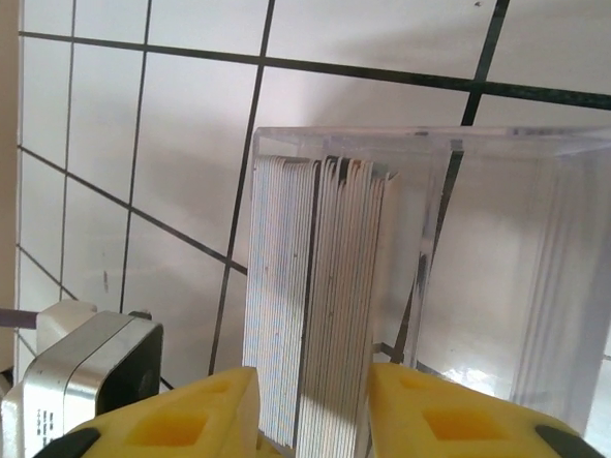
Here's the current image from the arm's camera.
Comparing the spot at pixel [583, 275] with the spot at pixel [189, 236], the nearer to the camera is the spot at pixel [583, 275].
